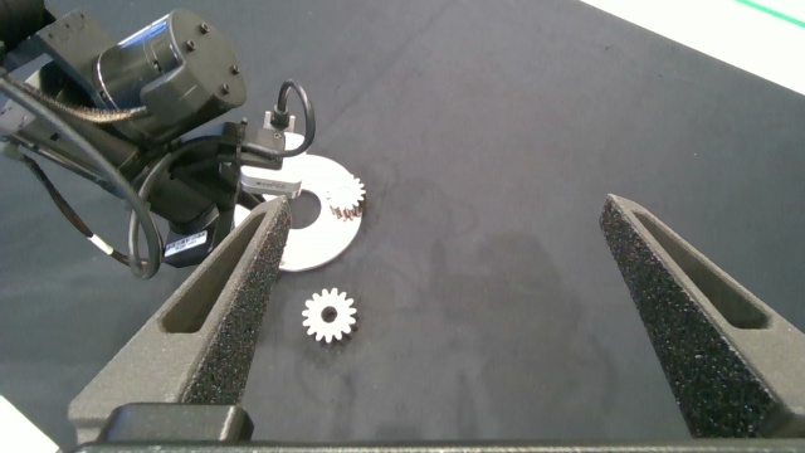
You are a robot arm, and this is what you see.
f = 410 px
> What's the silver gear at pixel column 331, row 320's width, in meters?
0.052m
